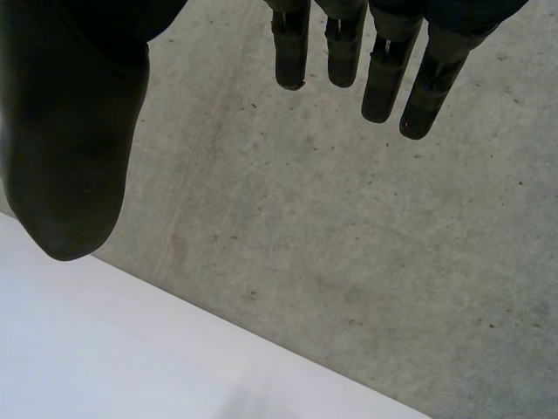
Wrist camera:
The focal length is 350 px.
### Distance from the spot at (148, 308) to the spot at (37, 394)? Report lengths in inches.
Somewhere around 9.9 inches.

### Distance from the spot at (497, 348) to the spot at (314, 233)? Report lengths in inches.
Somewhere around 15.5 inches.

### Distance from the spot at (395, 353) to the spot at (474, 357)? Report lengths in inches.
Somewhere around 5.6 inches.

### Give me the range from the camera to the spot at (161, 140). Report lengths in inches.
Approximately 27.9 inches.

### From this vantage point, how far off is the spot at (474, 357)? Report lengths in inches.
Its depth is about 24.9 inches.

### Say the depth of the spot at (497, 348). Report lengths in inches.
24.6 inches, roughly.

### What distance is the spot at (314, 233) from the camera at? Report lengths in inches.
Close to 26.3 inches.

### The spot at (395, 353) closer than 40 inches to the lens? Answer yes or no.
Yes.

